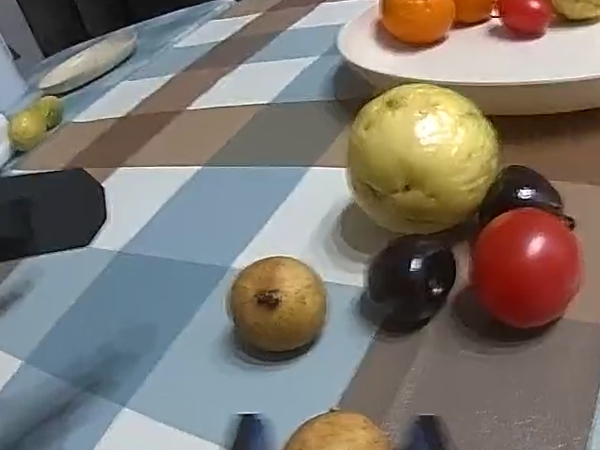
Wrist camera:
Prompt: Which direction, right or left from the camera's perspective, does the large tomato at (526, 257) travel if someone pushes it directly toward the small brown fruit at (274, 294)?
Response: left

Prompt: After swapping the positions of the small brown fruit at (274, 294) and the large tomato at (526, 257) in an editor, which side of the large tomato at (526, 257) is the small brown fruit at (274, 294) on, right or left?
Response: right

